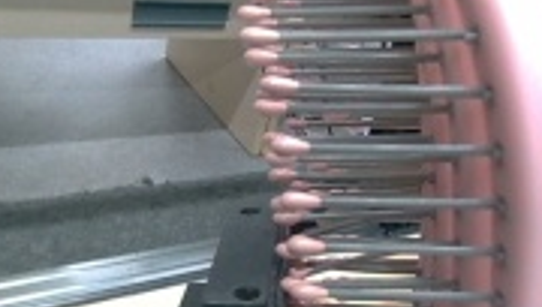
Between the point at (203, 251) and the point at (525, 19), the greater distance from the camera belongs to the point at (203, 251).
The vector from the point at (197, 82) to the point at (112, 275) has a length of 2.7 feet.
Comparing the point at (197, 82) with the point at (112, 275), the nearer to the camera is the point at (112, 275).
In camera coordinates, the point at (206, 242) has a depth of 4.6 feet.
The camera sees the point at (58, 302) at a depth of 3.8 feet.
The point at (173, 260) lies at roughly 4.3 feet from the camera.
